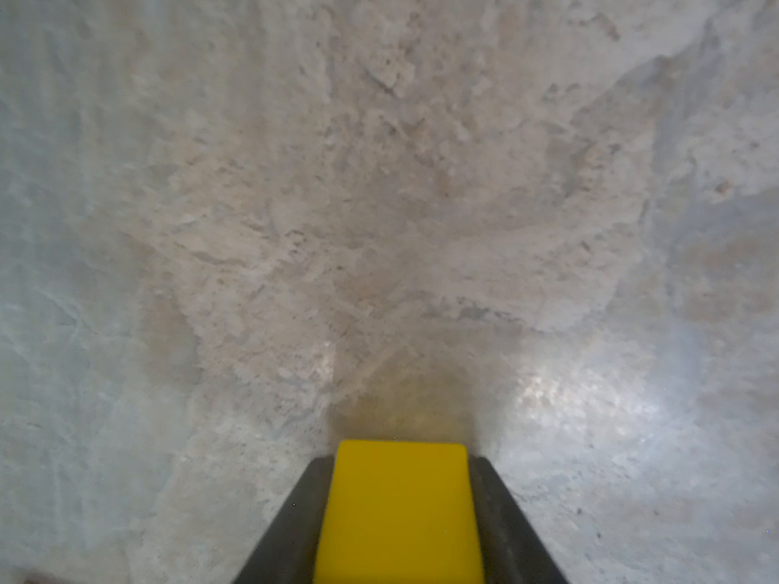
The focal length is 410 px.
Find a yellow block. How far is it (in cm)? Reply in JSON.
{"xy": [400, 534], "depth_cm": 7.5}
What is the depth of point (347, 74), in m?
0.072
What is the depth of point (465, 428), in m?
0.096
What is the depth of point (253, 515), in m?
0.112
